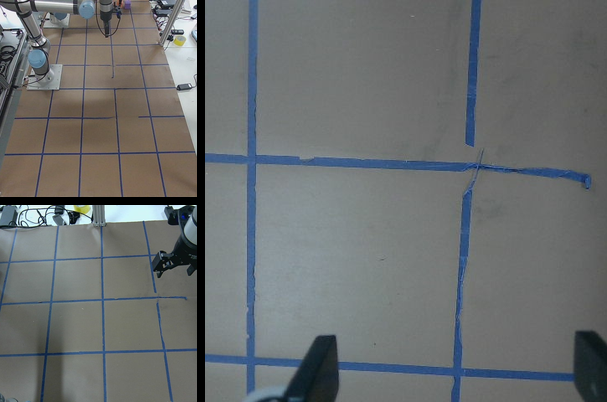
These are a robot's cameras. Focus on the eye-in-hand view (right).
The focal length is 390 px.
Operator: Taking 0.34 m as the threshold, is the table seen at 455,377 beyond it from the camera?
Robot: Yes
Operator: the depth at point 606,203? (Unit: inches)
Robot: 16.7 in
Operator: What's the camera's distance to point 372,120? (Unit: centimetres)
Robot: 43.5 cm
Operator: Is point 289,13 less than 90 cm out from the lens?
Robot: Yes
